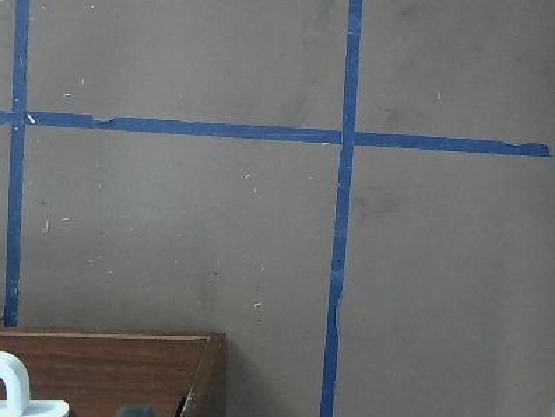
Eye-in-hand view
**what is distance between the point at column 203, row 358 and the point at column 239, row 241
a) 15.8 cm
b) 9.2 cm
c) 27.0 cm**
b

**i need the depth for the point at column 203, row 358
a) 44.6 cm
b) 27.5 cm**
a

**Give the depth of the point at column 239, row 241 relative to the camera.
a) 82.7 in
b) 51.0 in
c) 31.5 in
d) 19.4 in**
d

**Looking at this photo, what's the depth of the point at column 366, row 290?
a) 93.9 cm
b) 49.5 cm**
b

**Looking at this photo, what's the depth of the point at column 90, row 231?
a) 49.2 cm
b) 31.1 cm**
a

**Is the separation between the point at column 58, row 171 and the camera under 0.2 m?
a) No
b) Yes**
a

